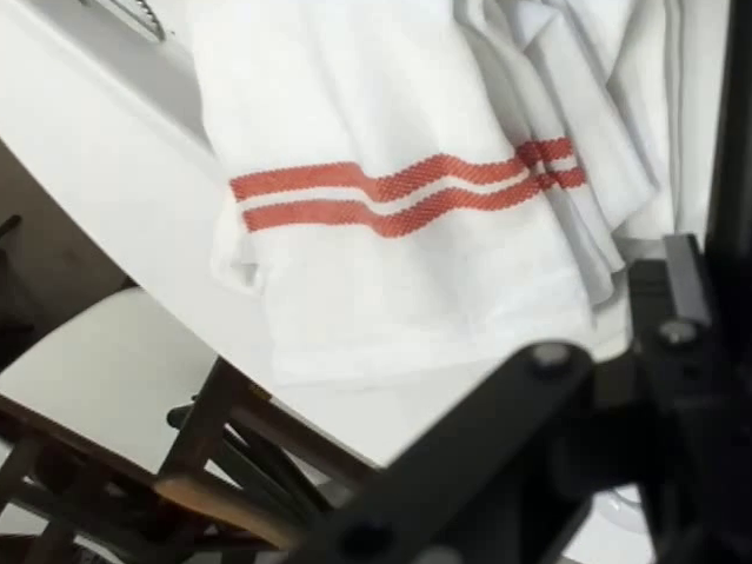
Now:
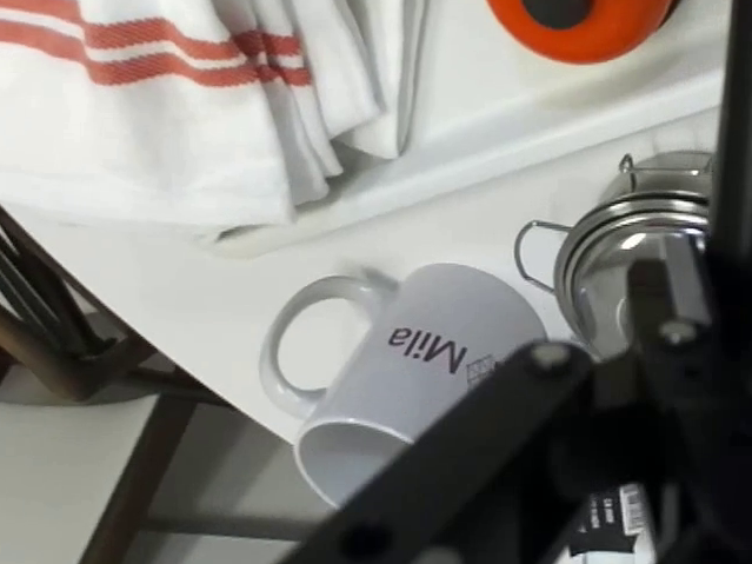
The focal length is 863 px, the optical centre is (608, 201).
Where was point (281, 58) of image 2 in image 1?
[556, 162]
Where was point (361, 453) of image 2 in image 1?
hidden
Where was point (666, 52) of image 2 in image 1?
out of view
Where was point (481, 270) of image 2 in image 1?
out of view
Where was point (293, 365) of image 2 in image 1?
hidden
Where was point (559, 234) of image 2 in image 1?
out of view
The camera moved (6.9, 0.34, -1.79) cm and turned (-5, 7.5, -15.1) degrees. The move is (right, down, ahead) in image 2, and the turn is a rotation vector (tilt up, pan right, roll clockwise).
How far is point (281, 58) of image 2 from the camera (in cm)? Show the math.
Match in image 1: (556, 162)
Lens distortion: small
Corrected for the turn = (556, 162) rotated by (5, -7.5, 15.1) degrees = (464, 58)
Disparity in x = 464 - 281 = 183 px
Pixels from centre = 464 - 608 = -144 px
Depth = (focal length * move right - pixels from centre * move ahead) / disparity = (863 * 6.9 - (-144) * (-1.79)) / 183 = (5954.7 - 257.76) / 183 = 5696.94 / 183 = 31.1 cm
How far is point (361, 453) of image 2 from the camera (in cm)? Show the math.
Match in image 1: hidden, so can't triangulate
Depth ≈ 36.9 cm
